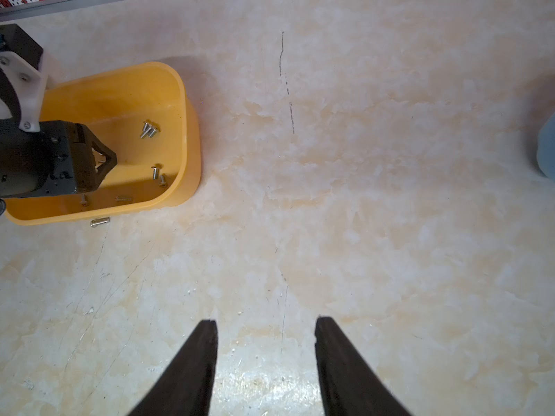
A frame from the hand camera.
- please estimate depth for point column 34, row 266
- 31.2cm
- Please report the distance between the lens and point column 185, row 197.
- 28.4cm
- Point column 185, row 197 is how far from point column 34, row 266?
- 25.3cm
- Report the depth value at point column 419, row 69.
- 30.5cm
